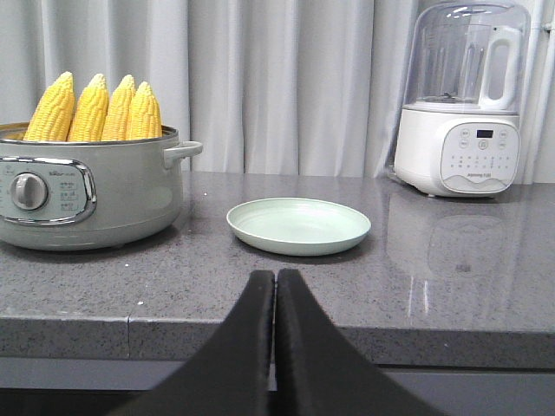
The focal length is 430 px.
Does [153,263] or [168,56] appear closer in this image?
[153,263]

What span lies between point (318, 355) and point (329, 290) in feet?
1.261

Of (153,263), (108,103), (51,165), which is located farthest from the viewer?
(108,103)

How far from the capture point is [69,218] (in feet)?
1.535

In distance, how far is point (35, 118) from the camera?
58.8 cm

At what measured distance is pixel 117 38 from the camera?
3.017ft

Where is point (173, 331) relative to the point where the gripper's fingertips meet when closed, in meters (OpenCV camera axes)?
(-0.092, 0.093, 0.265)

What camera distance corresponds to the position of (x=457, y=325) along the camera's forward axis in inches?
15.68

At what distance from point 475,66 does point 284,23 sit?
0.394 metres

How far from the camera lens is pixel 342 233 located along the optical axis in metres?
0.589

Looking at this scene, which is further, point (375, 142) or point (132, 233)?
point (375, 142)

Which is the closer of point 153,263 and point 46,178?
point 46,178

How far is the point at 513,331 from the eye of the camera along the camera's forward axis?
39.5cm

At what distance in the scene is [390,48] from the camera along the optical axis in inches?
36.59

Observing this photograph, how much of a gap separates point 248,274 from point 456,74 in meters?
0.633

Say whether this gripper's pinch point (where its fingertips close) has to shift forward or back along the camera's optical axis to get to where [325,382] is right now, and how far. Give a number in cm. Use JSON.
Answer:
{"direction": "back", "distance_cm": 5.4}

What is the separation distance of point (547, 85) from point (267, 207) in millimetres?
725

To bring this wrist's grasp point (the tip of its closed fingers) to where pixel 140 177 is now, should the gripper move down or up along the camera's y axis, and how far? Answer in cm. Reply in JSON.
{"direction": "up", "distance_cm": 5.0}

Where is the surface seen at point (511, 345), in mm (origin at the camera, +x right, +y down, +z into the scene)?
(217, 140, 398)

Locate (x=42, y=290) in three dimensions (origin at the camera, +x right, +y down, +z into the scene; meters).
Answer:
(-0.230, 0.095, 0.426)

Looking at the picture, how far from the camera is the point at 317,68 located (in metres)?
0.952

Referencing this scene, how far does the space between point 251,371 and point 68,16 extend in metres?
1.042

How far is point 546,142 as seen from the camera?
3.275 ft

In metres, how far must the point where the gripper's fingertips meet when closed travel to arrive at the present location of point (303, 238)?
0.459

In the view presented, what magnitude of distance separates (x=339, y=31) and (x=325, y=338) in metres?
0.933

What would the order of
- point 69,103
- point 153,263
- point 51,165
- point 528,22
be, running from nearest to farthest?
point 51,165
point 153,263
point 69,103
point 528,22

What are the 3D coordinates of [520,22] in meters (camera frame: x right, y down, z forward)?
(0.438, -0.309, 0.771)
